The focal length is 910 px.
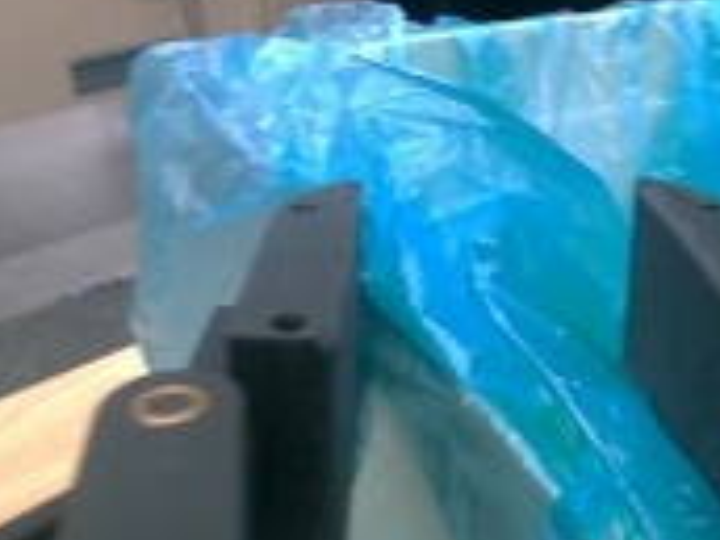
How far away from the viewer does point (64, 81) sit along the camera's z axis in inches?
60.30

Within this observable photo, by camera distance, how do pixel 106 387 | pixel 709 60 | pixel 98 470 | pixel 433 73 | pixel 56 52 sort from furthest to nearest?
pixel 56 52 > pixel 106 387 > pixel 709 60 > pixel 433 73 > pixel 98 470

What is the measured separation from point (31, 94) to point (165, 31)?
252 mm

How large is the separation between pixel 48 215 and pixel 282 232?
190.8 cm

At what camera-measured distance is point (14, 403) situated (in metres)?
0.531

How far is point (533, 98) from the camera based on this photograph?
17.9 centimetres

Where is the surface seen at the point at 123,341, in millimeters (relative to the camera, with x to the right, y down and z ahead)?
(-396, 117, 1562)

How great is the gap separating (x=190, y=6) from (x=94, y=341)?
0.604m

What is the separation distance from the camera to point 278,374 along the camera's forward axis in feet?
0.252

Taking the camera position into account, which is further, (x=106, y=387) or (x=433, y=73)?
(x=106, y=387)

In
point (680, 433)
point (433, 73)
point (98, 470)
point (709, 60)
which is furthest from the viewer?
point (709, 60)

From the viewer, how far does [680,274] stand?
0.297ft

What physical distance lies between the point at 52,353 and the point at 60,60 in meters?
0.486

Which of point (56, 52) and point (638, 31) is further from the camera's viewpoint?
point (56, 52)

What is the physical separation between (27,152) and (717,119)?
2.108 m

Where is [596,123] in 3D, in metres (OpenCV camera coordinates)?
(0.049, -0.030, 0.184)

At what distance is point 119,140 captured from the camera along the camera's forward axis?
2.180 metres

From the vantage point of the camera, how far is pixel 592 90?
7.27 inches

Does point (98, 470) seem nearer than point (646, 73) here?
Yes

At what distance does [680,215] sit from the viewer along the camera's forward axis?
0.325 ft

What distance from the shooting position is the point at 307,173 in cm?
13.5

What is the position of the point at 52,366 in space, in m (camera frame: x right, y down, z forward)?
(-0.495, 0.153, 1.504)
